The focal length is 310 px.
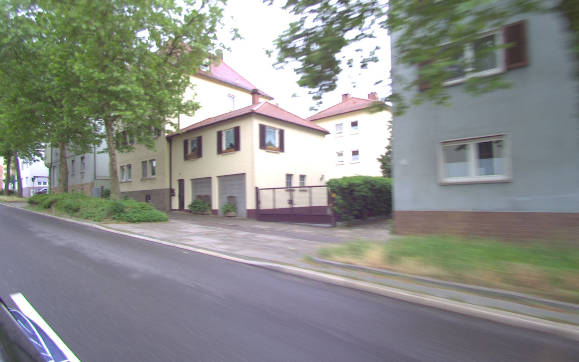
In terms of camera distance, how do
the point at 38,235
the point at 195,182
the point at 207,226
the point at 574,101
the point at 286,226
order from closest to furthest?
the point at 574,101 → the point at 38,235 → the point at 207,226 → the point at 286,226 → the point at 195,182

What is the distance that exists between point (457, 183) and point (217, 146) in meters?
13.0

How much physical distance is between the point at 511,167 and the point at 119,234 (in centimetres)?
1206

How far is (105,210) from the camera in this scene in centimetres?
1266

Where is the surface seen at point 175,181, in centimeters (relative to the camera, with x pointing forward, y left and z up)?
(2161, 806, -3)

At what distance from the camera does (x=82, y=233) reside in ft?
33.9

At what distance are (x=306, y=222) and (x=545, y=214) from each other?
8401 mm

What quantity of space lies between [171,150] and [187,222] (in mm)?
8829

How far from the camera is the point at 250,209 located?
16.6m

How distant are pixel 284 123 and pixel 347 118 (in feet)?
44.7

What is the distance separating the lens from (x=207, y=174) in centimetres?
1916

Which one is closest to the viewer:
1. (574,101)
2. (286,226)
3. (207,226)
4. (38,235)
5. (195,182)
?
(574,101)

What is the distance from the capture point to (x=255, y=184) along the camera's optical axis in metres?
16.4

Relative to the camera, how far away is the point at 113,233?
1011 cm

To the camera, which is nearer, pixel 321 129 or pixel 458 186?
pixel 458 186

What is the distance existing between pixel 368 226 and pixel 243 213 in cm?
688

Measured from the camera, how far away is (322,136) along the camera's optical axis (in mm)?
21639

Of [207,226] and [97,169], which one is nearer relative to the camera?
[207,226]

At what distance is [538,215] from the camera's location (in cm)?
860

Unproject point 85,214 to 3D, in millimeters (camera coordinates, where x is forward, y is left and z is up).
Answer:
(13547, 9087, -1434)

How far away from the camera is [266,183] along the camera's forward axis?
17067mm

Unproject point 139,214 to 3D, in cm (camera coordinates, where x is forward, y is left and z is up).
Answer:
(1317, 646, -141)

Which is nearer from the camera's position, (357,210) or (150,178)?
(357,210)
